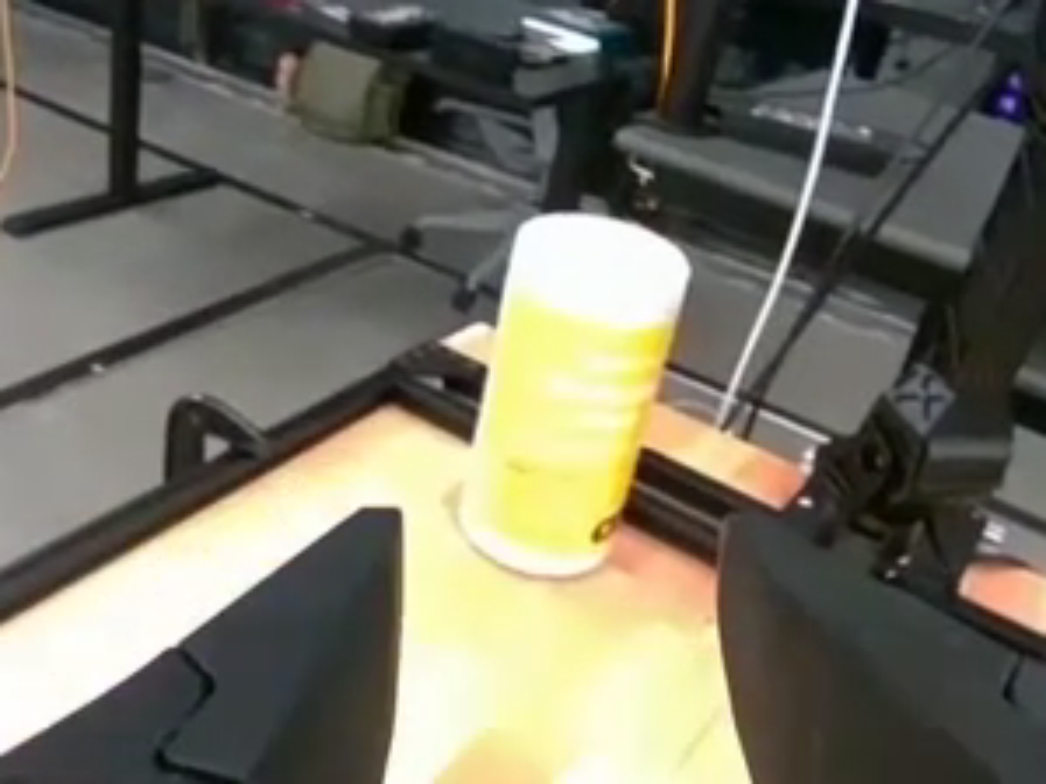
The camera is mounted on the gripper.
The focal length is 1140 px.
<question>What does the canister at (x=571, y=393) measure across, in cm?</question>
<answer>Somewhere near 10.2 cm.</answer>
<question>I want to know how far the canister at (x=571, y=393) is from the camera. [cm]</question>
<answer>Roughly 67.9 cm.</answer>
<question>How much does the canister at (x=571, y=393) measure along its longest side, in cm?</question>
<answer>23.7 cm or so.</answer>
